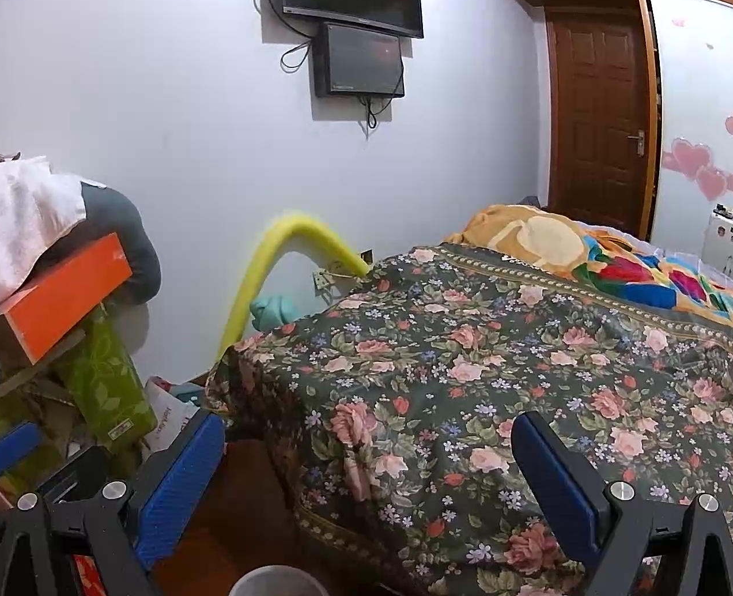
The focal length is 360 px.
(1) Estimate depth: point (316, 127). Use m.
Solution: 1.194
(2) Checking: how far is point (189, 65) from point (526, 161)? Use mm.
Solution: 2426
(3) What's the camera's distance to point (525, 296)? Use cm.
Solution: 66.9
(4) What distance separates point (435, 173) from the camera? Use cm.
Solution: 172.8
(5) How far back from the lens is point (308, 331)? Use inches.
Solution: 23.9
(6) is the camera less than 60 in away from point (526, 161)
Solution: No
